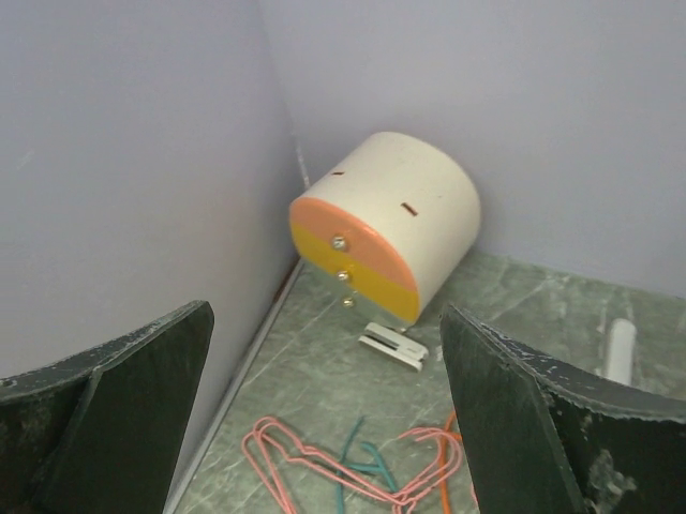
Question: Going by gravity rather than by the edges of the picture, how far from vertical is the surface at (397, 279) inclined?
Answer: 3°

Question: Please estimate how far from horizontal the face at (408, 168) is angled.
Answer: 8°

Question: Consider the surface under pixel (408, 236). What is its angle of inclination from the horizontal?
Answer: 38°

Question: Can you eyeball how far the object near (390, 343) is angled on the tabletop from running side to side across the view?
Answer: 31°

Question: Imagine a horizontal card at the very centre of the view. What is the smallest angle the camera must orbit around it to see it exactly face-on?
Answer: 36°

